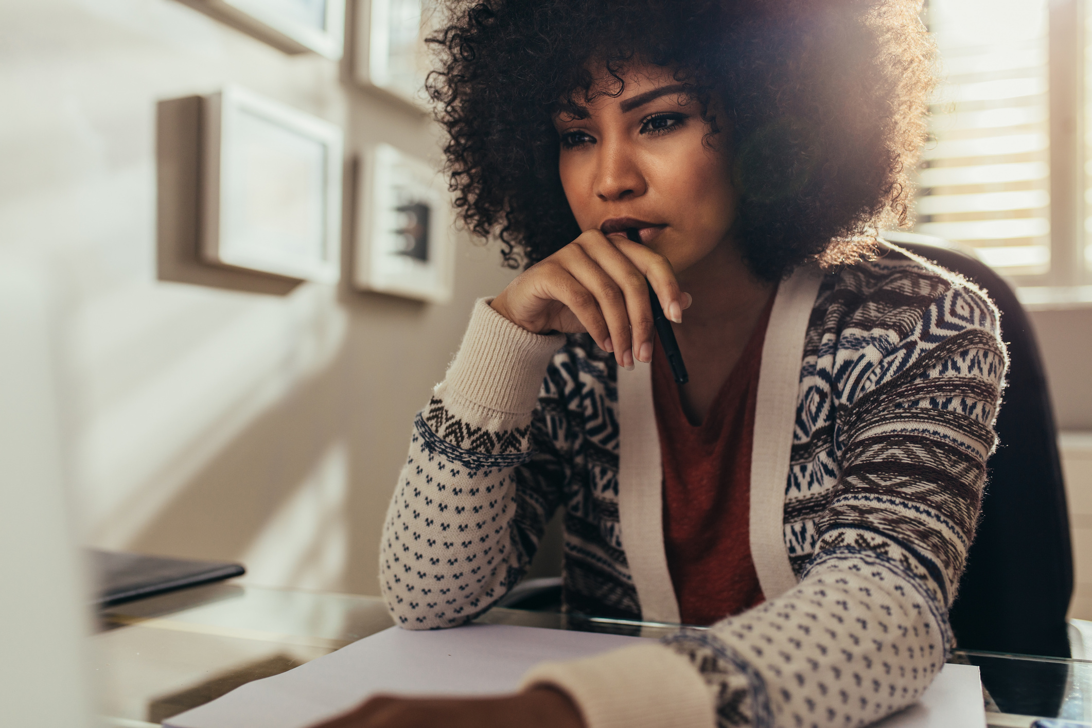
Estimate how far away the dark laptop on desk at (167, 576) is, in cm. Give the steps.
Edge pixels: (92, 572), (244, 572)
Real size: about 15.6 cm
Size in pixels = 244 - 92 = 152 px
Focal length: about 800 px
Depth = focal length * real size / size in pixels = 800 * 15.6 / 152 = 82.1 cm
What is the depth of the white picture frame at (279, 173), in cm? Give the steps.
Edge pixels: (271, 100), (271, 273)
Real size: about 27.4 cm
Size in pixels = 273 - 100 = 173 px
Depth = focal length * real size / size in pixels = 800 * 27.4 / 173 = 126.7 cm
